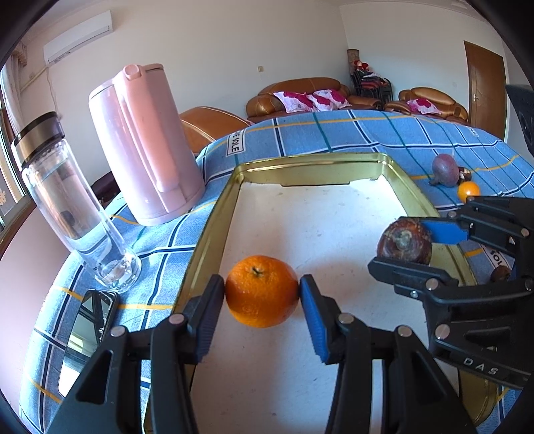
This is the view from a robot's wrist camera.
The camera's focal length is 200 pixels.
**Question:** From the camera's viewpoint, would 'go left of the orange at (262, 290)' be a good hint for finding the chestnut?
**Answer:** No

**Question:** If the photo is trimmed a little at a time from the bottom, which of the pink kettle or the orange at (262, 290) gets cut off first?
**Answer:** The orange

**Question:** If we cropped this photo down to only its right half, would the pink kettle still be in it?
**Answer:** No

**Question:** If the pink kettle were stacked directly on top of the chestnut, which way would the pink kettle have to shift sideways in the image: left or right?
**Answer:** Right

